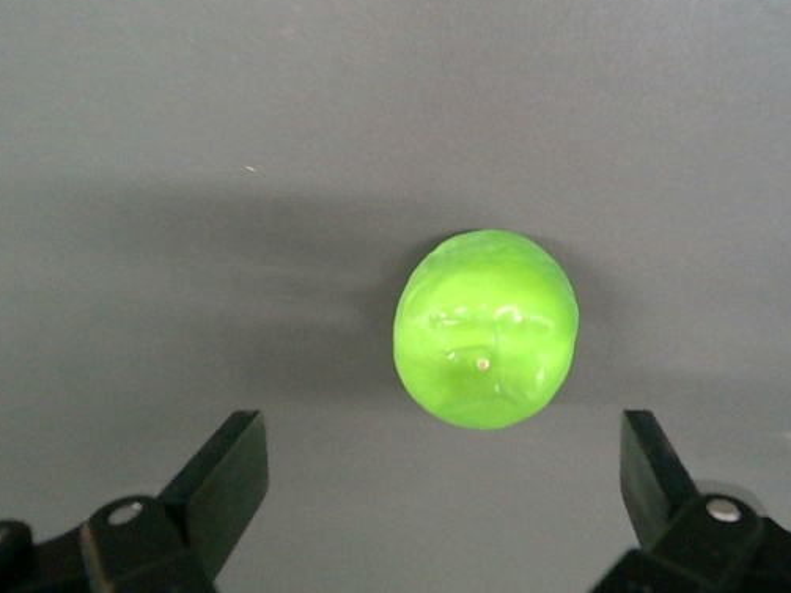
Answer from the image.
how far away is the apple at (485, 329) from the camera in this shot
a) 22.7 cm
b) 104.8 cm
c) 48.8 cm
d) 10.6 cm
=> a) 22.7 cm
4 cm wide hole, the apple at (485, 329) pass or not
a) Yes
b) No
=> b) No
